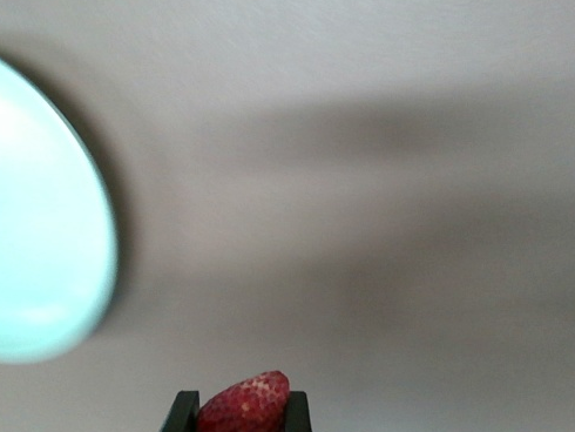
Q: Between the strawberry located at (242, 431) and the surface at (335, 32), which is further from where the shot was taken?
A: The surface at (335, 32)
Q: How far is the surface at (384, 255) from me, looking through this camera? [inches]
A: 9.9 inches
Q: Work out how far the surface at (21, 18) is from the camera's viewpoint. [inches]
A: 9.4 inches
Q: The surface at (367, 358) is how far from the camera? [inches]
A: 10.7 inches
Q: Distance of the surface at (433, 387) from camera < 7 inches? (yes/no)
A: No
Q: How far from the strawberry located at (242, 431) is the surface at (384, 255)? [inches]
A: 5.6 inches
Q: Depth to the surface at (52, 54), please. [inches]
A: 9.5 inches
